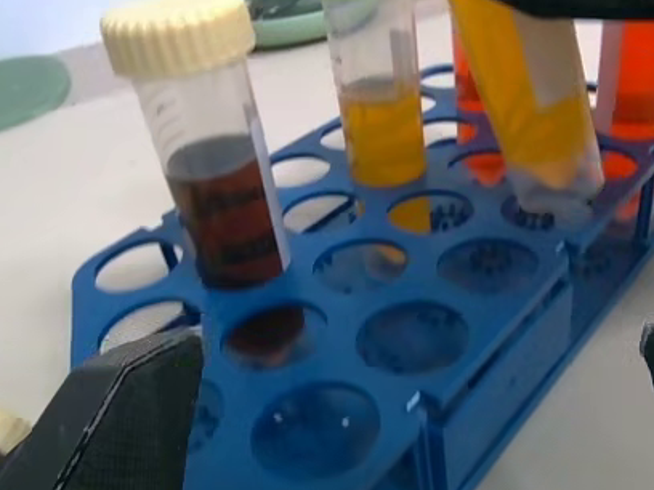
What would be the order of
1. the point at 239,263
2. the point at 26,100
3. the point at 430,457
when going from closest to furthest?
the point at 430,457
the point at 239,263
the point at 26,100

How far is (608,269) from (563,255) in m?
0.064

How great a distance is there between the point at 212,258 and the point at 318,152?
0.285 feet

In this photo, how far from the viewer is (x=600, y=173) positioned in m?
0.187

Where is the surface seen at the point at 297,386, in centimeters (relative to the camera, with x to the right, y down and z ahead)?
(-0.7, 3.2, 14.2)

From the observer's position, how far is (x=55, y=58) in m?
0.603

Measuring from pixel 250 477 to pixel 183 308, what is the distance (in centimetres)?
7.2

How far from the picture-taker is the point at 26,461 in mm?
63

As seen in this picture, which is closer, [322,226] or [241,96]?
[241,96]

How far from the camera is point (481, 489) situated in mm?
160

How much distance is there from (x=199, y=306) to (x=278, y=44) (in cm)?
39.8

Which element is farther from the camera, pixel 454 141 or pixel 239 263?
pixel 454 141

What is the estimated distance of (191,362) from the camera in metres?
0.095

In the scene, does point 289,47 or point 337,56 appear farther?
point 289,47

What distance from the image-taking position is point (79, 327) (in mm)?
179

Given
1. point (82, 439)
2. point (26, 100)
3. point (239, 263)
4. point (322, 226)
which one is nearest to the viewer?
point (82, 439)

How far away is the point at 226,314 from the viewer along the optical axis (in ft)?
0.560

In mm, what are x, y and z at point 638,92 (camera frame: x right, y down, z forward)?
(107, -53, 214)

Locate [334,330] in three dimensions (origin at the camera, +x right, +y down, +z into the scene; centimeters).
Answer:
(0.2, 2.1, 15.7)

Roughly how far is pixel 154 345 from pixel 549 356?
0.409 feet

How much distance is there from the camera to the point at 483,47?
0.168 m

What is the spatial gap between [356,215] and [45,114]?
1.159 ft

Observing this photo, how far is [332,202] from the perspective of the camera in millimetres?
223
